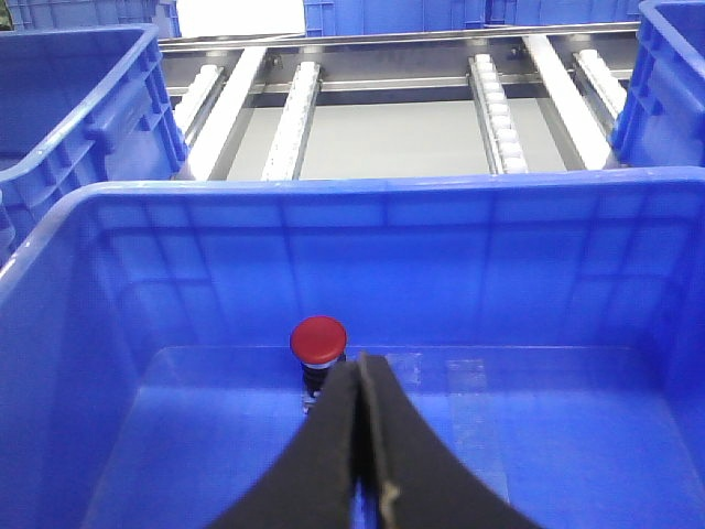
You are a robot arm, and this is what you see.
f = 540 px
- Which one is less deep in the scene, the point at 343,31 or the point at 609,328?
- The point at 609,328 is the nearer one.
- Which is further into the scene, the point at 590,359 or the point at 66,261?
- the point at 590,359
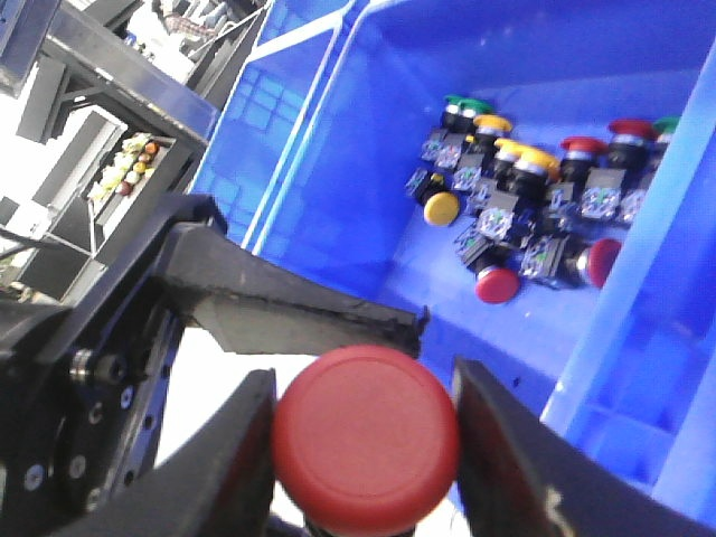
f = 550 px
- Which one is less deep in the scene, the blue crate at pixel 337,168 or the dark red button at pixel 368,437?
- The dark red button is the nearer one.
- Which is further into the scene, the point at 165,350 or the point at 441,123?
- the point at 441,123
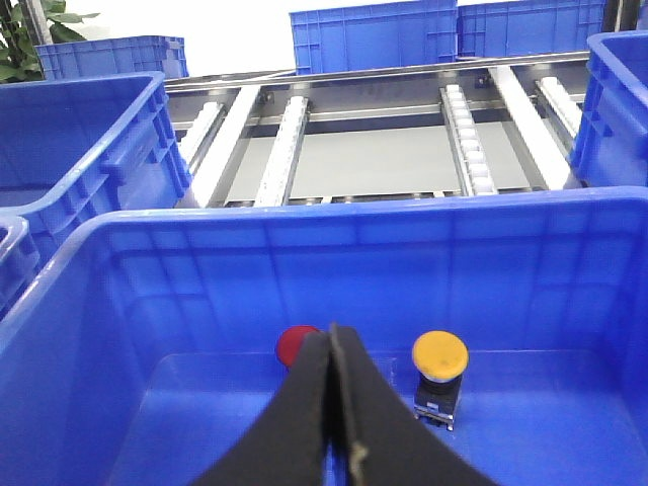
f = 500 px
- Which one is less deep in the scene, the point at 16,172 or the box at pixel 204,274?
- The box at pixel 204,274 is the nearer one.
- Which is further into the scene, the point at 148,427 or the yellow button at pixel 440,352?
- the point at 148,427
